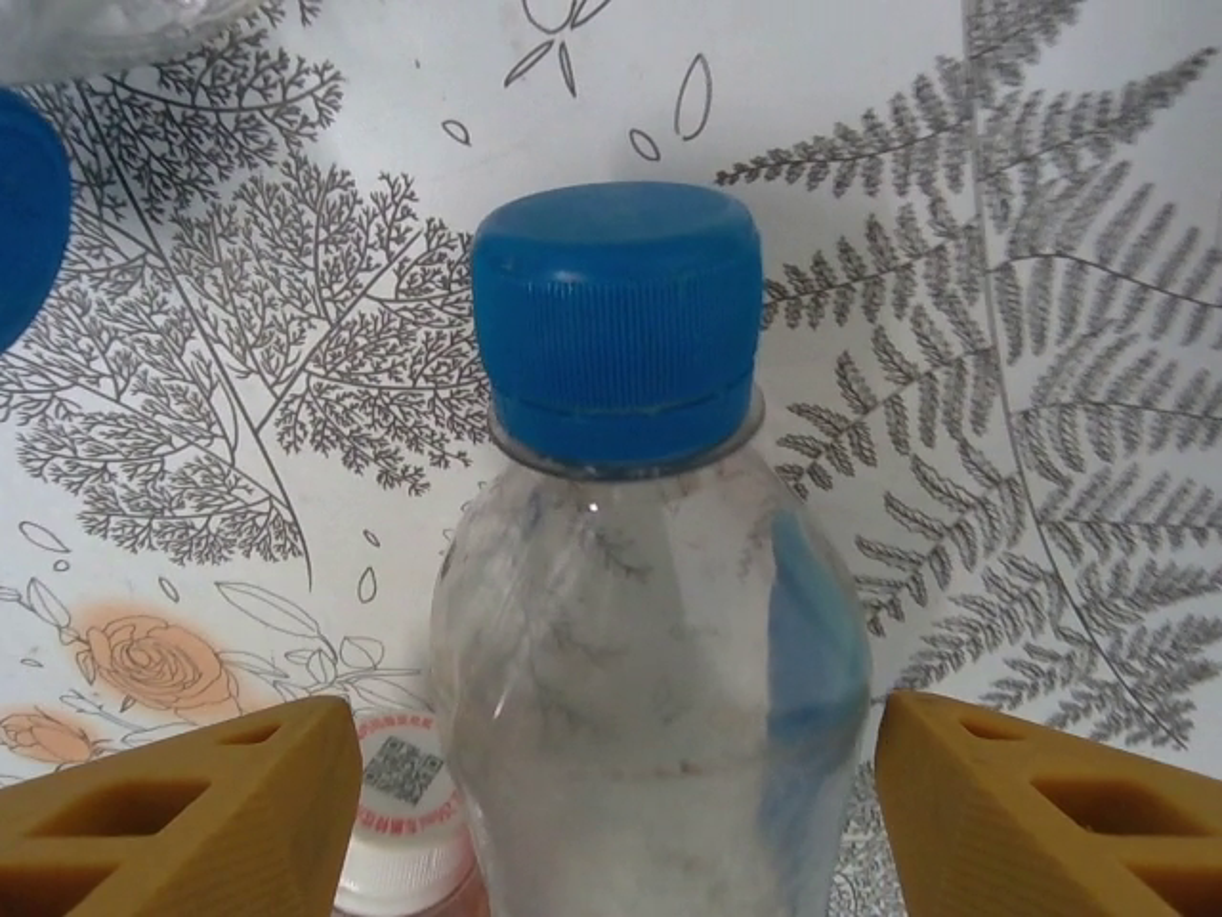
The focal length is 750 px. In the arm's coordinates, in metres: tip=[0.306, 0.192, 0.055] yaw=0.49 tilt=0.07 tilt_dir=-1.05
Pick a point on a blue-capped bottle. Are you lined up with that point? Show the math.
Blue-capped bottle: at (640, 575)
Spot straight below the gripper: (617, 731)
Gap right in the picture ≈ 0.002 m
Gap up in the picture ≈ 0.026 m
Picture right, in the arm's axes = (cos(yaw), sin(yaw)) = (cos(0.49), sin(0.49)) = (0.882, 0.471)
Picture up, in the arm's axes = (-sin(yaw), cos(yaw)) = (-0.471, 0.882)
Move = gap right * picture right + gap up * picture up = 0.002 * (0.882, 0.471) + 0.026 * (-0.471, 0.882) = (-0.010, 0.024) m
Target = tip + move = (0.306, 0.192) + (-0.010, 0.024) = (0.296, 0.216) m
Length of the move = sqrt((-0.010)^2 + 0.024^2) = 0.026 m
Lined up (within 0.02 m)? 0.026 >= 0.02, so no
